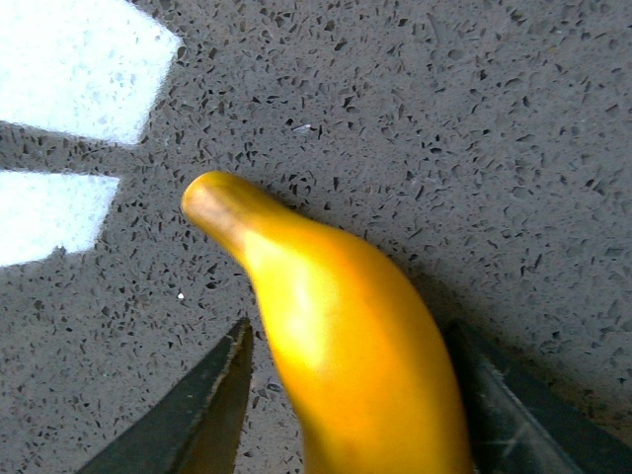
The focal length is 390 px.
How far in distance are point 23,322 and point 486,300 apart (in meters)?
0.145

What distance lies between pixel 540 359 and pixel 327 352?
6.0 cm

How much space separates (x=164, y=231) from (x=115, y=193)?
20 millimetres

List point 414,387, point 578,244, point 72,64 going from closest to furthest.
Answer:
point 414,387 → point 578,244 → point 72,64

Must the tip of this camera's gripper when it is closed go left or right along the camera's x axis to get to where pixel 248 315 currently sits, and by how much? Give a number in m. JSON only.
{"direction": "left", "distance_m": 0.027}

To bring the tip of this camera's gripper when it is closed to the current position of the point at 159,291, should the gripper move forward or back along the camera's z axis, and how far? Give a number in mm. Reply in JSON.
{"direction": "forward", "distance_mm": 18}

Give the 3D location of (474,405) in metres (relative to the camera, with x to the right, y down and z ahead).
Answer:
(0.034, 0.035, 0.083)

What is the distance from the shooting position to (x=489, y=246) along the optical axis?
9.8 cm

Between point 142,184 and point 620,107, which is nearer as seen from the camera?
point 620,107

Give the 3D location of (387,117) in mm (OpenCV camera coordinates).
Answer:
(18, -31, 99)

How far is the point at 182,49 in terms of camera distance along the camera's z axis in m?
0.108

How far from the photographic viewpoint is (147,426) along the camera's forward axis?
0.063m

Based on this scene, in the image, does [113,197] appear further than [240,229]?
Yes

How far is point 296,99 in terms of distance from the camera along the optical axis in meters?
0.103

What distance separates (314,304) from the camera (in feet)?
0.259

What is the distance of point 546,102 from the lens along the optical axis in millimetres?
92

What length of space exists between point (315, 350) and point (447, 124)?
63mm

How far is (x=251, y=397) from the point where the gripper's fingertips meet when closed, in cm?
4.0

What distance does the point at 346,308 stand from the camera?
77mm

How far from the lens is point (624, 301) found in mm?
93

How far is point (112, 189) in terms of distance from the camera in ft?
0.386

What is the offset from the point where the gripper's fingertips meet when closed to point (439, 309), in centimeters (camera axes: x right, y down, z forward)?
(2.4, -0.5, 0.2)

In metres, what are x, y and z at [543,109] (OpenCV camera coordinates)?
(0.054, -0.031, 0.092)

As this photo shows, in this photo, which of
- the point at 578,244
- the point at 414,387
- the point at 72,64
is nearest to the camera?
the point at 414,387

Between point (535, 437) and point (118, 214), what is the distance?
11.7cm
